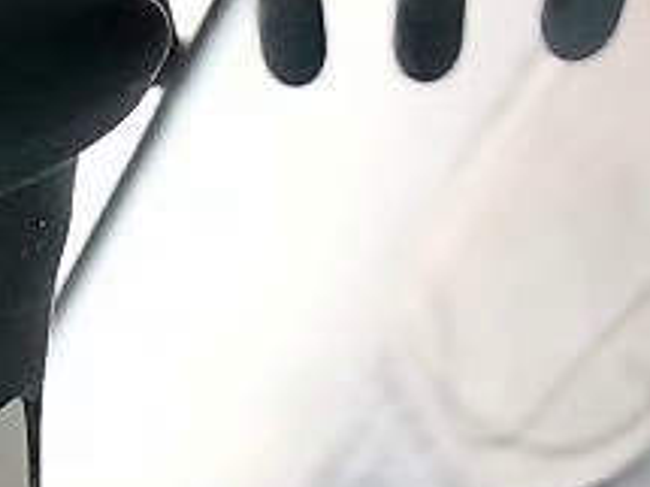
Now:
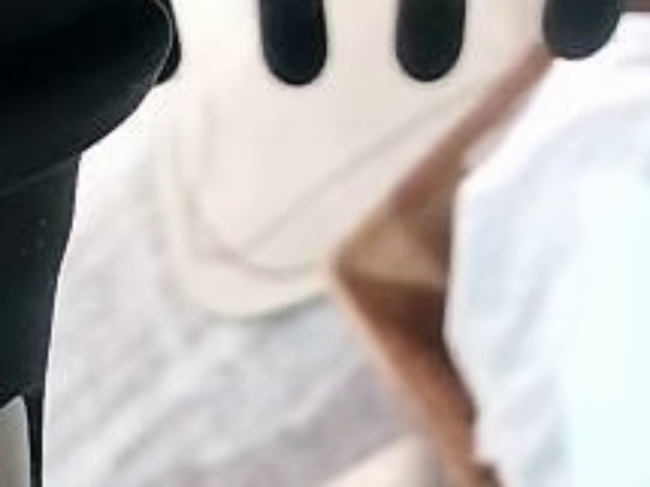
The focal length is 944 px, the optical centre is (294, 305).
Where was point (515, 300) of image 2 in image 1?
out of view
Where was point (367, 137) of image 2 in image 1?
[627, 294]
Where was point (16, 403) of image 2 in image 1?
on the gripper
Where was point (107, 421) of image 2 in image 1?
out of view
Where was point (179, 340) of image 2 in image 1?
out of view
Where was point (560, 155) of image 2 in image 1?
out of view
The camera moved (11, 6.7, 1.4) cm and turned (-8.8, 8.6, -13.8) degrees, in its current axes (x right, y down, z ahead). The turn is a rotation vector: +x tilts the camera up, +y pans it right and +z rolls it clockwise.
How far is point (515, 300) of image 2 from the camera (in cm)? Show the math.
Match in image 1: out of view, so can't triangulate
Estimated depth ~ 40.8 cm
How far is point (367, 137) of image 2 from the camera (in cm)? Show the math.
Match in image 1: (627, 294)
Lens distortion: small
Corrected for the turn = (627, 294) rotated by (8.8, -8.6, 13.8) degrees = (488, 213)
Shift in x = 488 - 367 = 121 px
Pixels from centre = 488 - 294 = 194 px
Depth = (focal length * move right - pixels from centre * move ahead) / shift = (944 * 11 - 194 * 1.4) / 121 = (10384 - 271.6) / 121 = 10112.4 / 121 = 83.6 cm
